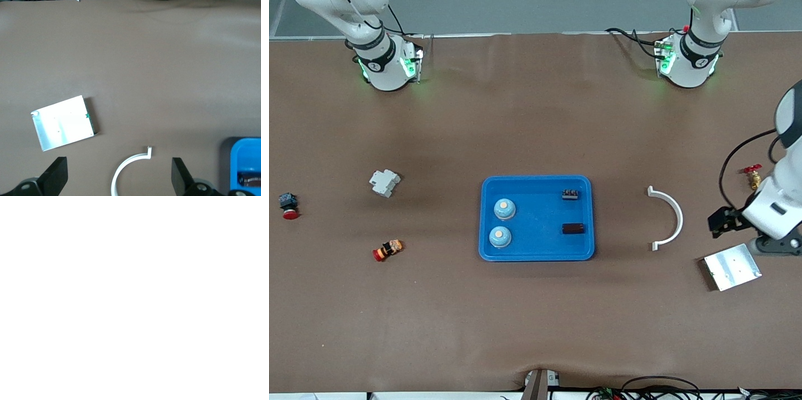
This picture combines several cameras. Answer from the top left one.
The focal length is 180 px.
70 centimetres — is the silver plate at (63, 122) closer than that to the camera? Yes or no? yes
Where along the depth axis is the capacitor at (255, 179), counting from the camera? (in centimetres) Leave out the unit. 38.7
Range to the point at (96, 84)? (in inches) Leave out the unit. 17.6
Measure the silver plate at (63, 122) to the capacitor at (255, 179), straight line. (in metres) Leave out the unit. 0.450
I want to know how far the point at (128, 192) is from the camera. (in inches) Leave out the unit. 17.1
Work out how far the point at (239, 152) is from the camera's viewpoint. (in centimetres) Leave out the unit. 41.5
